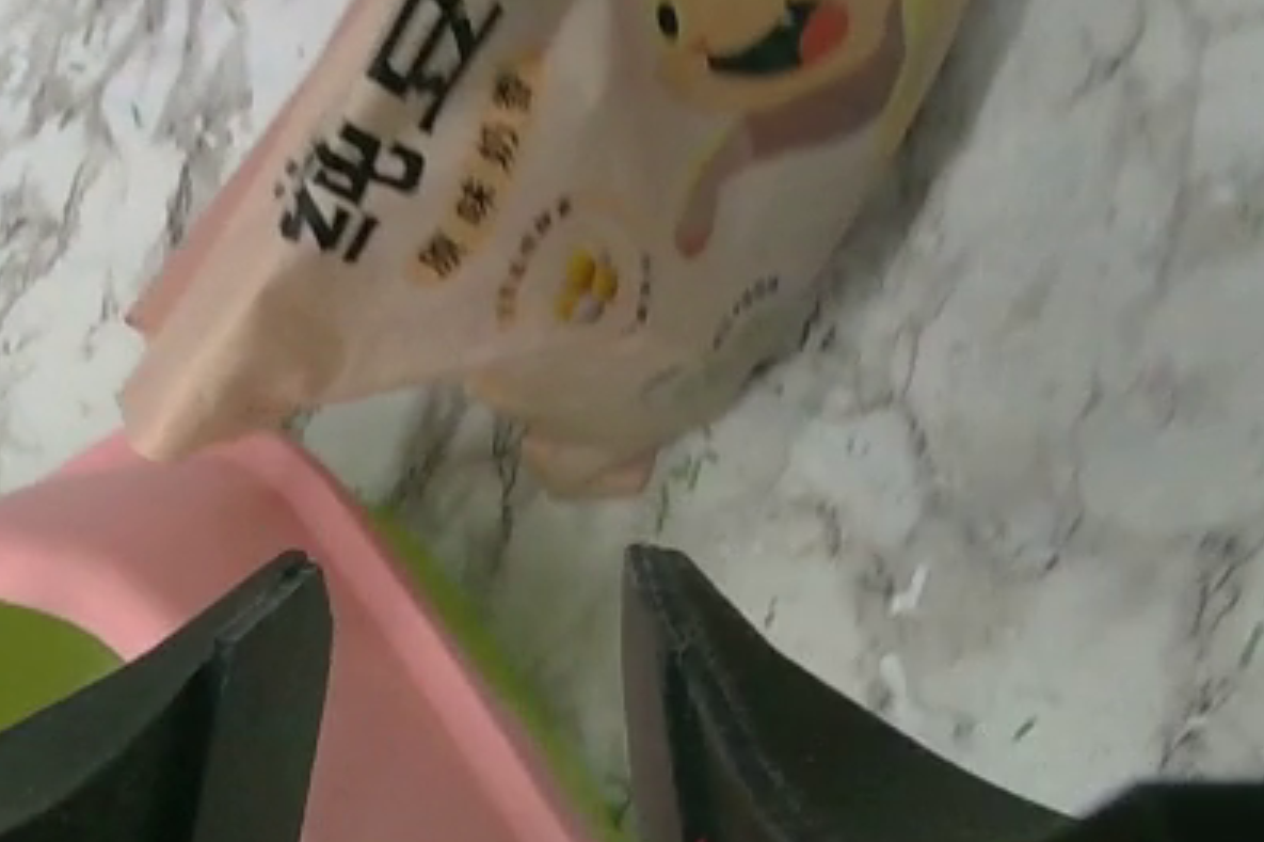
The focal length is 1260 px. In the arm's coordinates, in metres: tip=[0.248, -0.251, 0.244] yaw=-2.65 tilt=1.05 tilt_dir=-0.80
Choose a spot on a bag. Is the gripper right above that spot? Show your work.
Bag: at (651, 56)
Where the gripper would land: (856, 565)
Offset right in the picture ≈ -0.014 m
Offset up in the picture ≈ 0.105 m
Picture right, in the arm's axes = (cos(yaw), sin(yaw)) = (cos(-2.65), sin(-2.65)) = (-0.882, -0.472)
Picture up, in the arm's axes = (-sin(yaw), cos(yaw)) = (0.472, -0.882)
Move = offset right * picture right + offset up * picture up = -0.014 * (-0.882, -0.472) + 0.105 * (0.472, -0.882) = (0.062, -0.086) m
Goal = tip + move = (0.248, -0.251) + (0.062, -0.086) = (0.310, -0.337) m
Distance to move = sqrt(0.062^2 + (-0.086)^2) = 0.106 m
Lined up (within 0.02 m)? 0.106 >= 0.02, so no
